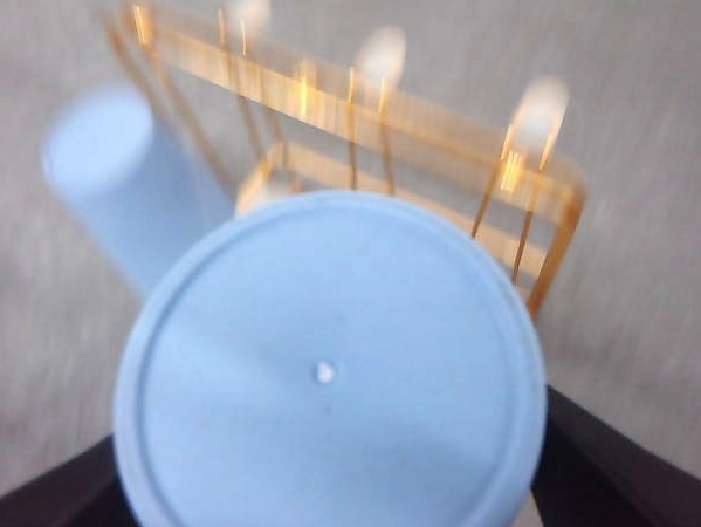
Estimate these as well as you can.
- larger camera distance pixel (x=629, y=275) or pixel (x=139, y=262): Pixel (x=629, y=275).
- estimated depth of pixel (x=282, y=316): 82 millimeters.
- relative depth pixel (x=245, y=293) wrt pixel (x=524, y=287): -261 millimeters.
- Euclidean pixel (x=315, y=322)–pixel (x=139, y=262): 228 millimeters.
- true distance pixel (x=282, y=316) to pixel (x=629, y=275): 322 millimeters.
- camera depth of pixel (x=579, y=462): 82 millimeters.
